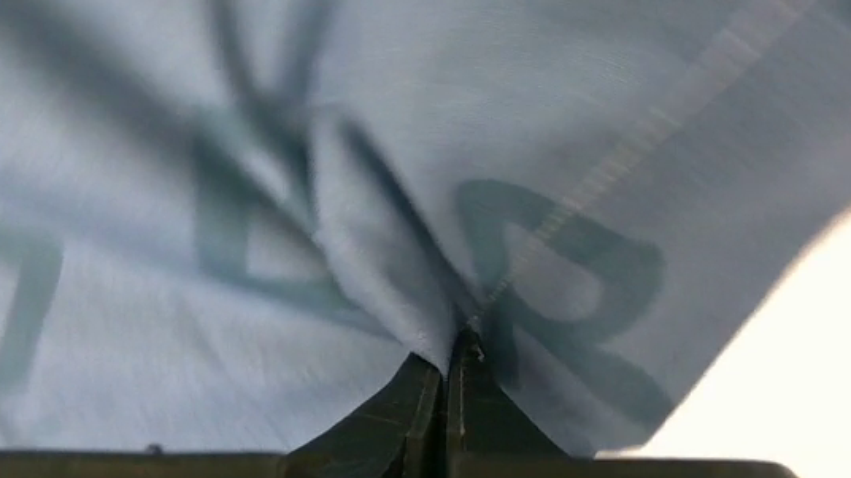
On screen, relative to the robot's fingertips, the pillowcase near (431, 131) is higher.
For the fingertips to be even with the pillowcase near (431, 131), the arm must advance 2.3 cm.
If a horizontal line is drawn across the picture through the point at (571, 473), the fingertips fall above it.
